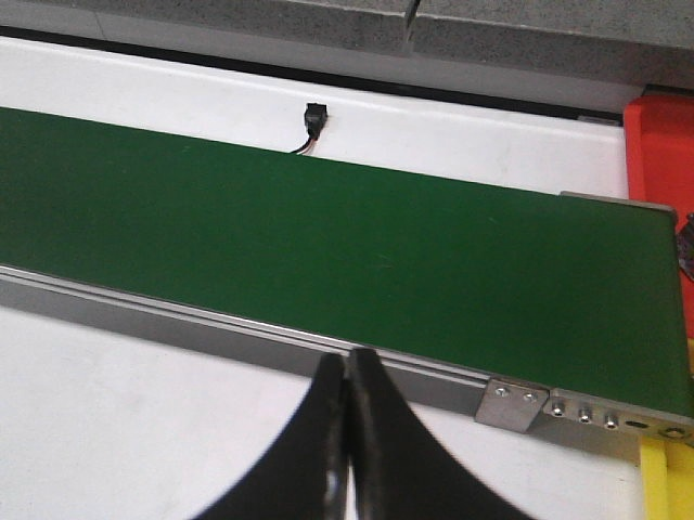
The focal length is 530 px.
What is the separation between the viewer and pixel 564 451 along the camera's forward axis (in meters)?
0.347

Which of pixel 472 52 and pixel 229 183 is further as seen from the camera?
pixel 472 52

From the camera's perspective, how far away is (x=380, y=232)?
0.372 m

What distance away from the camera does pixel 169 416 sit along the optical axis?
1.223 ft

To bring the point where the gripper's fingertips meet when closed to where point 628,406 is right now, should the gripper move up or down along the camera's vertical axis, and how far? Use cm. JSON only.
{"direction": "down", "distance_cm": 5.5}

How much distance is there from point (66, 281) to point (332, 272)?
7.03 inches

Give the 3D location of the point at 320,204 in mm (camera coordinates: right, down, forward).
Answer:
(-17, -32, 389)

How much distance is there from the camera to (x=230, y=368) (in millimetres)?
392

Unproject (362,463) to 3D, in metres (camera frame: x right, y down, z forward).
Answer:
(0.003, 0.032, 0.079)

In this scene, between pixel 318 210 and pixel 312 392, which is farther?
pixel 318 210

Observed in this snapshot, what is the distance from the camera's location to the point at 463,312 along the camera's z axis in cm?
33.3

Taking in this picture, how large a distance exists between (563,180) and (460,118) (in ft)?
0.393

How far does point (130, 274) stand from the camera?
36.0 centimetres

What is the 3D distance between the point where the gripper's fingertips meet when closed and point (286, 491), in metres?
0.052

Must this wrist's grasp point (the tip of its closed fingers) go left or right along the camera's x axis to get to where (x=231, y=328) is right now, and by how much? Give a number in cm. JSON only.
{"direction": "left", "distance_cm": 7.6}

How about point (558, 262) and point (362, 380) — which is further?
point (558, 262)

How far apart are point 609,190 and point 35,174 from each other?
480 millimetres

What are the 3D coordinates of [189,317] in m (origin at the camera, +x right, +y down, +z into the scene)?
(-0.102, 0.047, 0.353)

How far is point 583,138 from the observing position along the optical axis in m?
0.517

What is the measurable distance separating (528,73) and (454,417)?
33.3 cm

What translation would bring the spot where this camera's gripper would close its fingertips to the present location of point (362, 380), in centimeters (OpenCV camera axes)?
(0.0, -0.8, -2.0)

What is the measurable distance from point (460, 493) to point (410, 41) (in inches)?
19.57

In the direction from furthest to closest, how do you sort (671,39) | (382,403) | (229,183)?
1. (671,39)
2. (229,183)
3. (382,403)

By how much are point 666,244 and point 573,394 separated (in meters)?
0.135

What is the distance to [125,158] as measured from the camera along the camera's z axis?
42.6cm

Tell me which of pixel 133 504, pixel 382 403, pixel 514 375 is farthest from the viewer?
pixel 133 504

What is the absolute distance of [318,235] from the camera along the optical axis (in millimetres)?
373
